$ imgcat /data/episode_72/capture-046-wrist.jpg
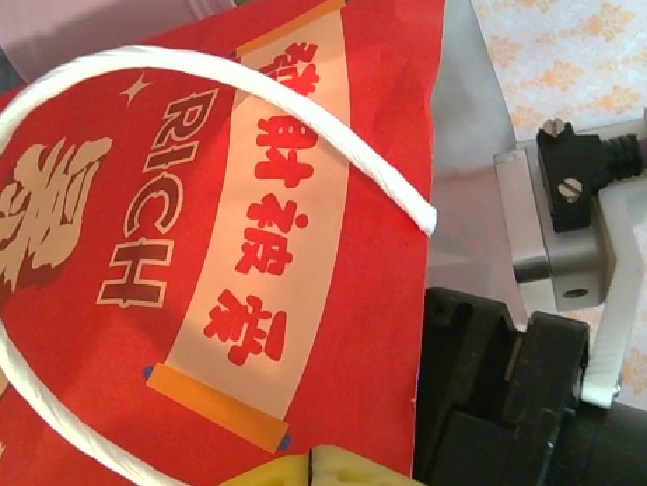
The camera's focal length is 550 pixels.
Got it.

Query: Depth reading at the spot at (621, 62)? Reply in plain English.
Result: Relative to the camera, the spot at (621, 62) sits at a depth of 715 millimeters.
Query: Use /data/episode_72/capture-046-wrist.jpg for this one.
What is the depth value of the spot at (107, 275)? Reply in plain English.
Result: The image puts the spot at (107, 275) at a depth of 142 millimeters.
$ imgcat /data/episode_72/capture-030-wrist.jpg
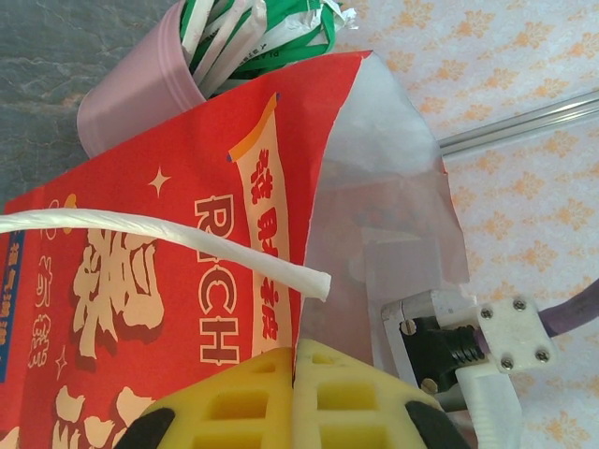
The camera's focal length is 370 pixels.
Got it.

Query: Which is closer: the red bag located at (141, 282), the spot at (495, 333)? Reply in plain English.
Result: Between the red bag located at (141, 282) and the spot at (495, 333), the one that comes first in depth is the spot at (495, 333).
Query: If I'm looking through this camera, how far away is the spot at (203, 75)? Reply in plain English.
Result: The spot at (203, 75) sits 229 millimeters from the camera.
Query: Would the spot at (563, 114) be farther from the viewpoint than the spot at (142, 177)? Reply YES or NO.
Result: YES
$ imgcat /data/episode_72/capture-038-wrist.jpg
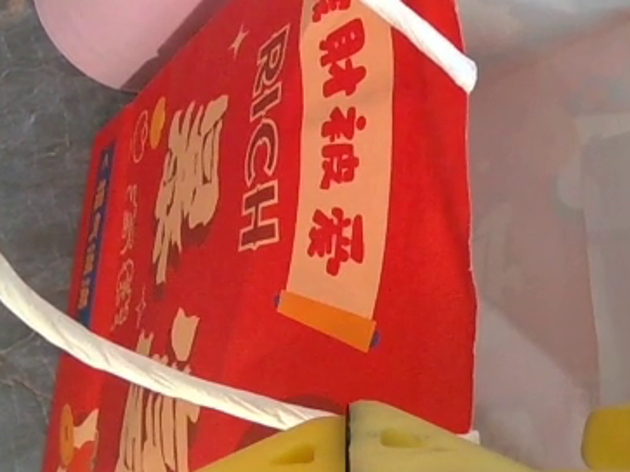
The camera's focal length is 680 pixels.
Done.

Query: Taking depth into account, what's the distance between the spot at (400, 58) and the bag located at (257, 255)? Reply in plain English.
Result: In the real scene, the spot at (400, 58) and the bag located at (257, 255) are separated by 60 millimeters, point to point.
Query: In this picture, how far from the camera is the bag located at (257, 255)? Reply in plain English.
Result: The camera is separated from the bag located at (257, 255) by 165 millimeters.
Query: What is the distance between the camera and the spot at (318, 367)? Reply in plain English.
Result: From the viewpoint of this photo, the spot at (318, 367) is 136 millimeters away.
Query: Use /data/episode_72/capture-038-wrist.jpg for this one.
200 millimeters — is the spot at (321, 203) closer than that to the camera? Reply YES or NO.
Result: YES
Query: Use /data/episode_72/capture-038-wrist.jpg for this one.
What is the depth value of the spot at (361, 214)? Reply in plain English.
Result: From where the picture was taken, the spot at (361, 214) is about 135 millimeters away.
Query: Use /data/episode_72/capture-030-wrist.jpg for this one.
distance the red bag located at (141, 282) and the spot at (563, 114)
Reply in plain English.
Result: distance from the red bag located at (141, 282) to the spot at (563, 114) is roughly 815 millimeters
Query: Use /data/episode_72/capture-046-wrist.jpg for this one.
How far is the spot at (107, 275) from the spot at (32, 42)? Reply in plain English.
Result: The vector from the spot at (107, 275) to the spot at (32, 42) has a length of 229 millimeters.
